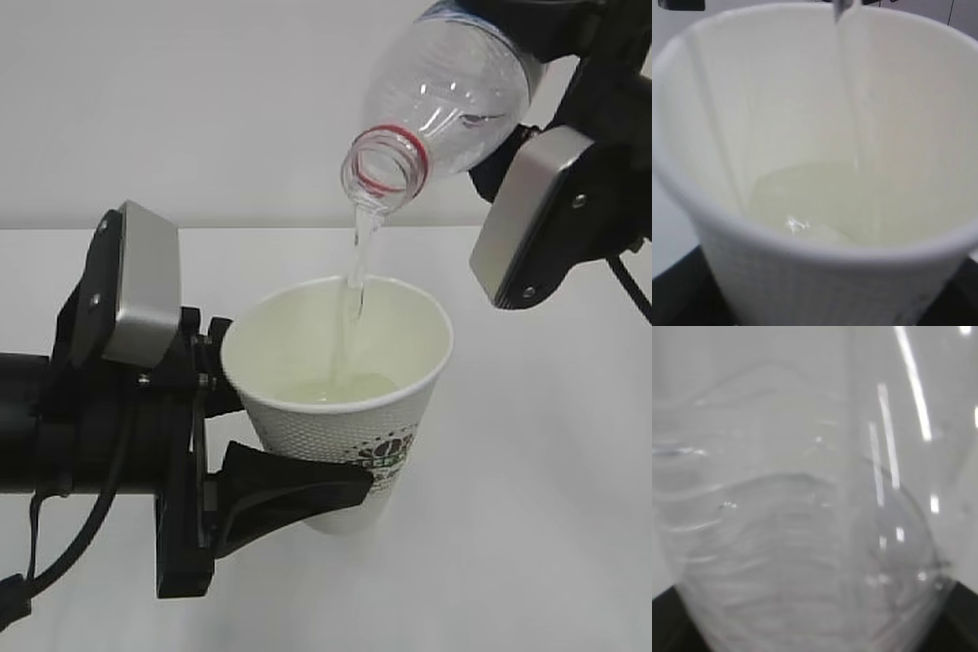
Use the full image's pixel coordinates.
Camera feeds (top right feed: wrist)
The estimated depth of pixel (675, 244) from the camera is 13.4 in.
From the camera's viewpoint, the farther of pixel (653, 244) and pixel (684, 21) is pixel (684, 21).
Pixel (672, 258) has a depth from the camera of 12.8 in.
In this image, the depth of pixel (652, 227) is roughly 14.0 in.
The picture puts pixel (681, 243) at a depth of 13.4 in.
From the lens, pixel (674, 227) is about 14.1 in away.
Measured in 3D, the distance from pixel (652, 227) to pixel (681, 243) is 1.6 in.
